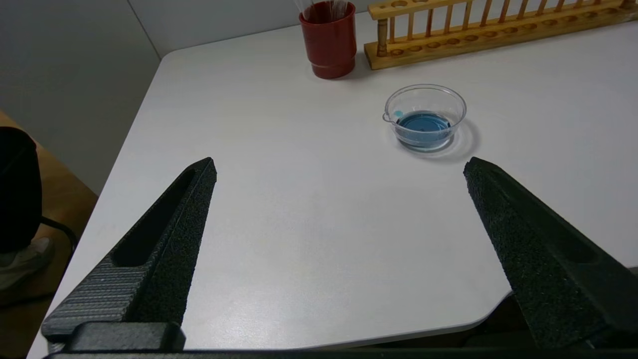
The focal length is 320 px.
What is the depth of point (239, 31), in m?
0.670
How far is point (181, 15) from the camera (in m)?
0.636
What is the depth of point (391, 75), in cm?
48.8
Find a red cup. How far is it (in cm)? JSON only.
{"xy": [329, 35], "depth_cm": 44.8}
